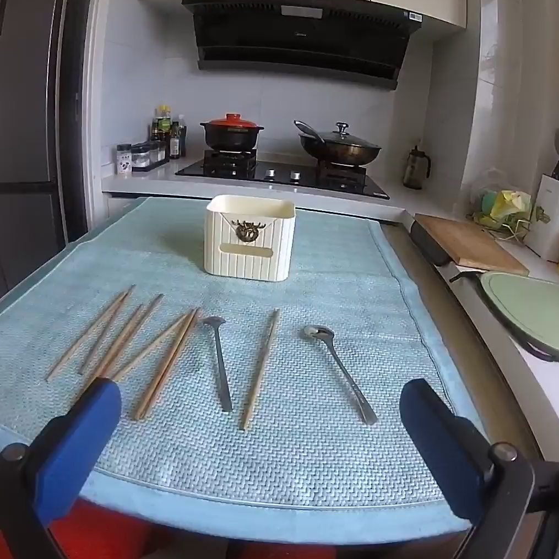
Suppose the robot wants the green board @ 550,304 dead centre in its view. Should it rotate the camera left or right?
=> right
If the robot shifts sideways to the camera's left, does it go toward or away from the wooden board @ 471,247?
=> away from
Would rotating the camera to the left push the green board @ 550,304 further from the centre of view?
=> yes
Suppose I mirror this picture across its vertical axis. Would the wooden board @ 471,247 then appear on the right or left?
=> left
